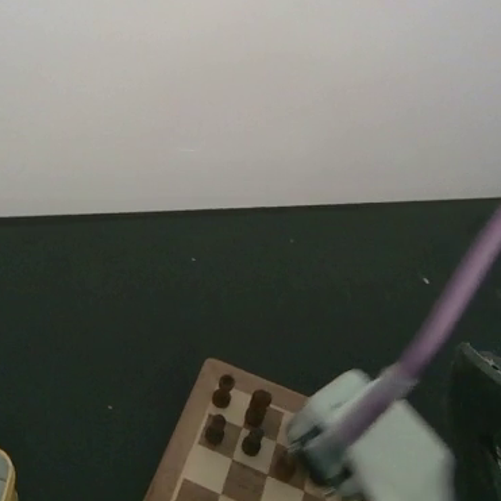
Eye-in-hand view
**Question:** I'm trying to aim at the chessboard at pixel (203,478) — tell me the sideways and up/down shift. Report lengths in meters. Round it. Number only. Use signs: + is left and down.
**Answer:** (+0.00, +0.31)

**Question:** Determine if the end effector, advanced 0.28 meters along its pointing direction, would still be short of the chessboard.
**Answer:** nope

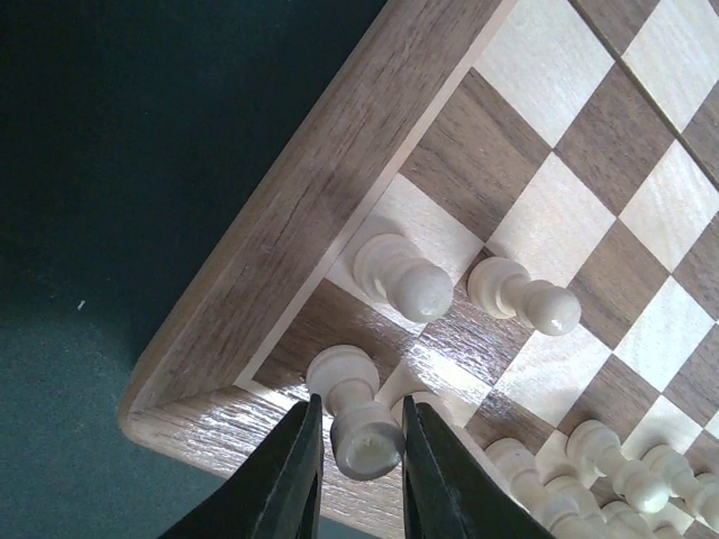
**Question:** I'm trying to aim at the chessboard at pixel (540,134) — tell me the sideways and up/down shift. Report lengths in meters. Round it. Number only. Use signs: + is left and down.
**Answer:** (-0.04, -0.05)

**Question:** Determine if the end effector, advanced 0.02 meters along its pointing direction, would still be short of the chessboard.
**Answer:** yep

